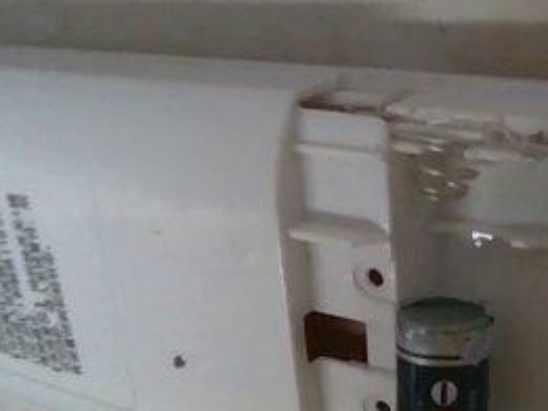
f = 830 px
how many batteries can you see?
just one

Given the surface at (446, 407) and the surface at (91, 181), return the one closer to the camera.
the surface at (446, 407)

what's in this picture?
it's a close-up of a white plastic device with its battery compartment open, showing a metal spring and a dark battery with a silver end.

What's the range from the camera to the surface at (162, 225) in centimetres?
9.4 centimeters

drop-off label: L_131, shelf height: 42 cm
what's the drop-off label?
the drop-off label is L_131.

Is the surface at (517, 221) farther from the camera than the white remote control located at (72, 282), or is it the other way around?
the white remote control located at (72, 282)

